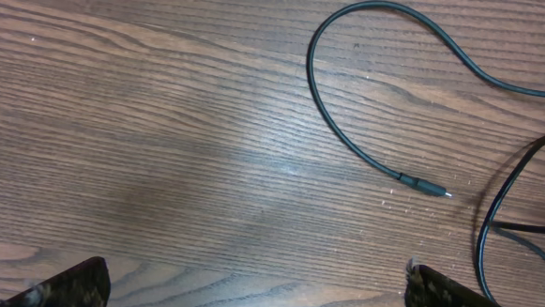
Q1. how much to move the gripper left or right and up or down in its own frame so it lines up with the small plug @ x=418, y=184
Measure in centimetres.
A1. Right 12 centimetres and down 4 centimetres.

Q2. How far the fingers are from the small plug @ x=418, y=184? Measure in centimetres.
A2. 18 centimetres.

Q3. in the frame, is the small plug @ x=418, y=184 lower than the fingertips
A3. No.

